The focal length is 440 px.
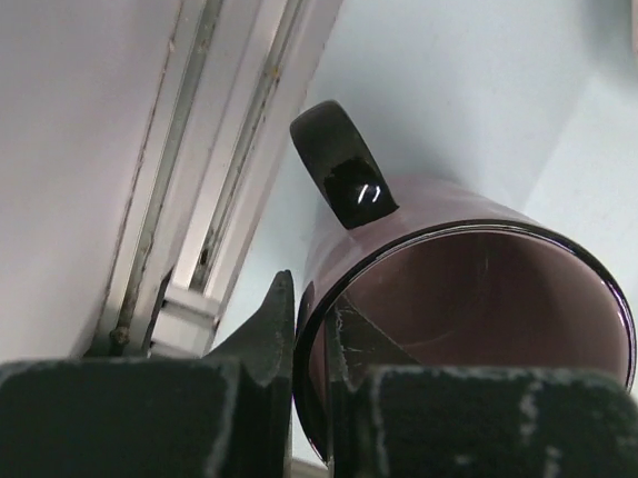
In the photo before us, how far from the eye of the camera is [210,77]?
187 mm

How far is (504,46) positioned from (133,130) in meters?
0.15

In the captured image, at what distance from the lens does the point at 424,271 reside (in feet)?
0.59

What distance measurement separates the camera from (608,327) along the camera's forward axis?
0.12 metres

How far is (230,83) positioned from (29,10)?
90 mm

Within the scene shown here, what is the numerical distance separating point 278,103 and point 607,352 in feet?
0.47

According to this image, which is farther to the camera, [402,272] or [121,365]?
[402,272]

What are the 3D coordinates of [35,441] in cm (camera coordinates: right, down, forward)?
(-2.0, 1.5, 3.1)

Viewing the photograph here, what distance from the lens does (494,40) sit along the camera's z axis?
0.16 meters

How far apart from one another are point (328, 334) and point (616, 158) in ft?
0.49

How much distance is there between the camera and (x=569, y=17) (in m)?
0.15

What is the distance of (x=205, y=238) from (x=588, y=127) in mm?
175

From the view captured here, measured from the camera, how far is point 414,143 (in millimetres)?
174

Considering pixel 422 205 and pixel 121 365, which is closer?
pixel 121 365

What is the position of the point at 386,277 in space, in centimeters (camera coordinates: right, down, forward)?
(2.8, 1.6, 18.0)

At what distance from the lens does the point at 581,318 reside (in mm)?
125

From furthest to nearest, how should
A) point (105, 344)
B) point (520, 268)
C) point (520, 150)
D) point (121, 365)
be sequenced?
point (105, 344) > point (520, 150) > point (520, 268) > point (121, 365)

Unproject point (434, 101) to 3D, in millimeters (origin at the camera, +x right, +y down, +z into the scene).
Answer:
(45, -53, 168)

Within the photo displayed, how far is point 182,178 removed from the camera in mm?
213

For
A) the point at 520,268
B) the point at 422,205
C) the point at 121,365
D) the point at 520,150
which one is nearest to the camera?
the point at 121,365

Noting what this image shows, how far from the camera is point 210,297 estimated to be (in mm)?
223

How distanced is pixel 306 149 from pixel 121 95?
9.9cm

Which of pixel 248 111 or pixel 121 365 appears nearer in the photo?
pixel 121 365
